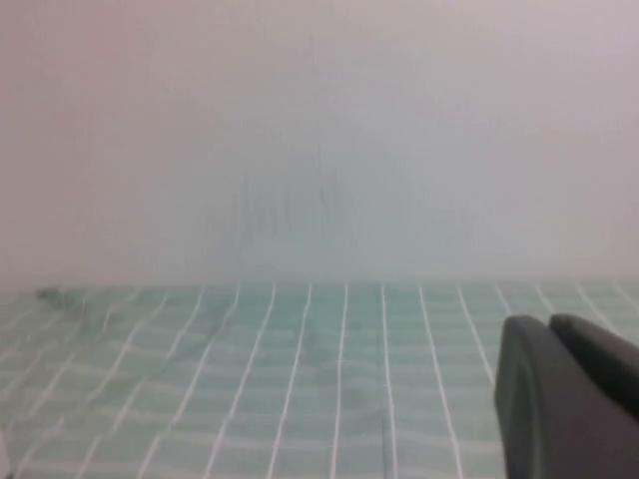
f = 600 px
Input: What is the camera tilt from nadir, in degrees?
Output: Approx. 73°
